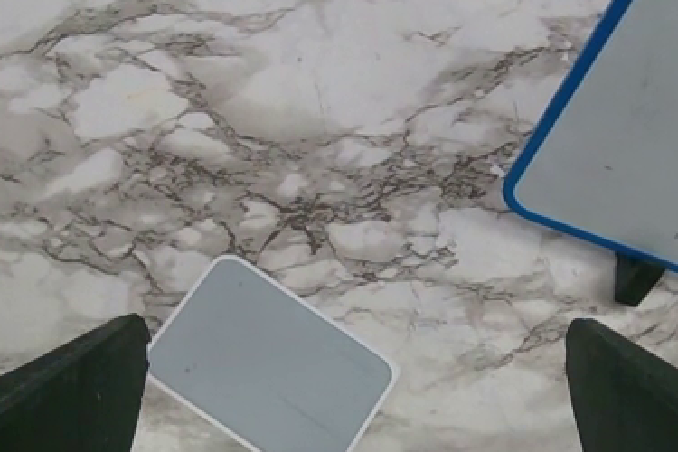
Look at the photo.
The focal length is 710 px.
To center on the white rounded-corner whiteboard @ <275, 373>, the arm must translate left.
Relative to the camera, the white rounded-corner whiteboard @ <275, 373> sits at a depth of 324 millimetres.
